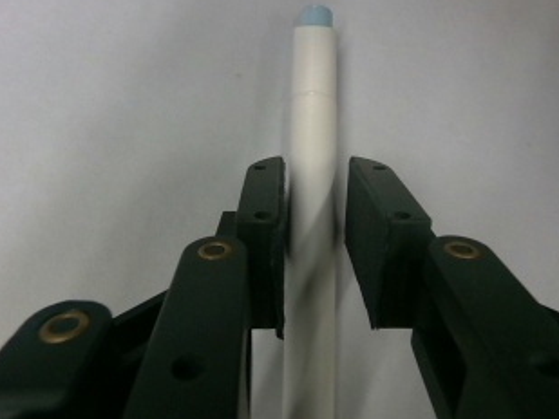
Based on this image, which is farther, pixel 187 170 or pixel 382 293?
pixel 187 170

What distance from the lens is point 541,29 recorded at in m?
0.12

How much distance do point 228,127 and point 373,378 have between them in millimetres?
80

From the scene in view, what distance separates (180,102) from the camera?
11.7cm

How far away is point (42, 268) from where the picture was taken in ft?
0.36

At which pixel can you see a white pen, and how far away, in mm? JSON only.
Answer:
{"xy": [313, 109], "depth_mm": 99}

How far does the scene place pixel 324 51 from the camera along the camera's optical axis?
0.11 meters

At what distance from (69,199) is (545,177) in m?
0.14

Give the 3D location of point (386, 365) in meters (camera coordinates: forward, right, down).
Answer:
(0.103, 0.028, 0.042)

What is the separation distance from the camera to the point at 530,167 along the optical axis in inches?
4.44

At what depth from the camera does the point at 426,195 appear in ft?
0.36

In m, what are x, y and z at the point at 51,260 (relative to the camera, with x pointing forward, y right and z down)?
(0.109, -0.063, 0.014)

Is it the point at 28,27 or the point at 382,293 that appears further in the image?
the point at 28,27

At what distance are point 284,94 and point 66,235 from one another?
7.4cm

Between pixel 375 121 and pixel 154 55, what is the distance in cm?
7.0

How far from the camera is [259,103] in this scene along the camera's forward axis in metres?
0.12

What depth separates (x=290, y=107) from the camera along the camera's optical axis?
0.380 ft
